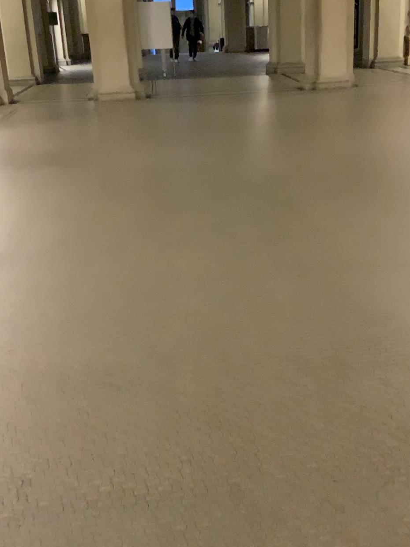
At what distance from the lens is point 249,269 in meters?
4.31

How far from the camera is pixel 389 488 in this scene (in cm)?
231

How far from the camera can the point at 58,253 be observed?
188 inches

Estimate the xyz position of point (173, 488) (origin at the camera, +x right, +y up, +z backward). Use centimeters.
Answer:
(-10, -72, -238)

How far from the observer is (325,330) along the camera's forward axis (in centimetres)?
347

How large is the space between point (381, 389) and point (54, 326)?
1.72m

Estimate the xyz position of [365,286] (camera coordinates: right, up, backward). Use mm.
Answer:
(912, -76, -3957)

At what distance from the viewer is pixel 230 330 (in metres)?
3.54

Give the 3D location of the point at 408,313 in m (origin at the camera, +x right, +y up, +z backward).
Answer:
(1.05, -0.21, -3.59)

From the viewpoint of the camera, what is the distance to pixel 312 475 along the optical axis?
7.87 ft

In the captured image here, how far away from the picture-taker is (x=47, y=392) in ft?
10.00

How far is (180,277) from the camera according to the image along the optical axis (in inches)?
168

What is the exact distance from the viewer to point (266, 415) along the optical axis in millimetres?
2773
